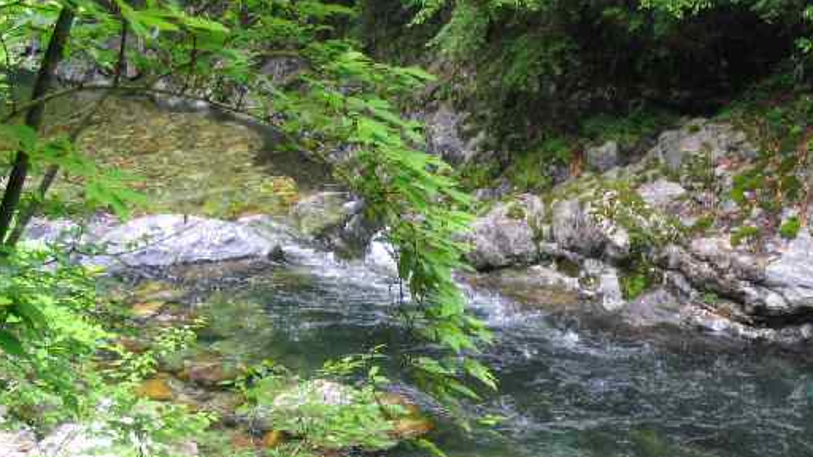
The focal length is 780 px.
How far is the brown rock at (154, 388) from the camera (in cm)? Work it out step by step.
Opposite edges: (138, 389), (174, 389)
Actual size ≈ 33.7 cm
Size in pixels = 174 - 138 = 36 px
Depth = focal length * actual size / size in pixels = 780 * 33.7 / 36 = 730.2 cm
